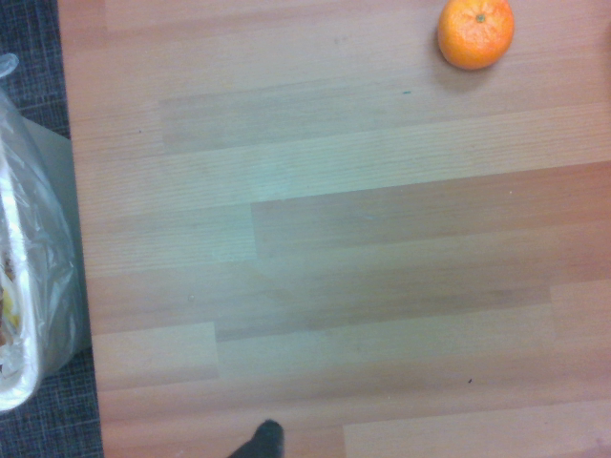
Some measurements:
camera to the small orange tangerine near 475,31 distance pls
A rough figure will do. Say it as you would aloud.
seventeen inches
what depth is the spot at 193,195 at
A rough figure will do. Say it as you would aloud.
nineteen inches
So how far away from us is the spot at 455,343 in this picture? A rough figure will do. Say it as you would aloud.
eighteen inches
